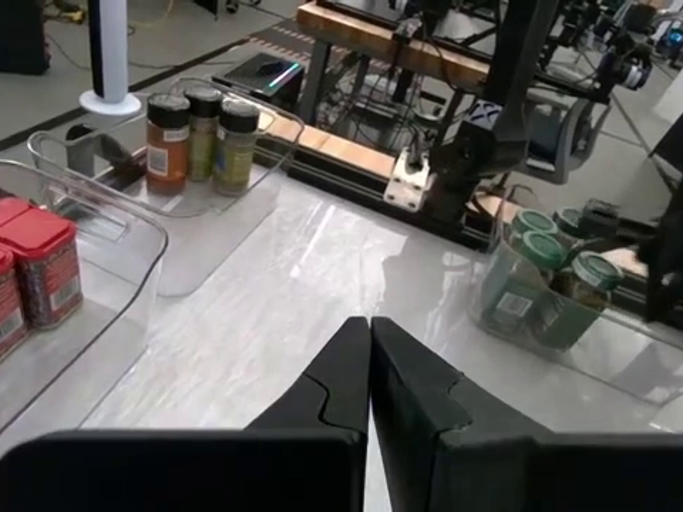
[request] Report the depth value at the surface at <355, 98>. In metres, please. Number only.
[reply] 2.636
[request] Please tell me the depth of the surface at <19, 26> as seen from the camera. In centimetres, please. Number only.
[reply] 234.4
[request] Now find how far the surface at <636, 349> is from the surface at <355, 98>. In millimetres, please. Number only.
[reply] 2337
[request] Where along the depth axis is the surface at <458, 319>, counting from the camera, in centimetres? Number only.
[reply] 50.8
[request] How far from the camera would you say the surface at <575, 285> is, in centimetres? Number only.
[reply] 44.2
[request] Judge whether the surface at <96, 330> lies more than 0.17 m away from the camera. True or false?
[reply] True
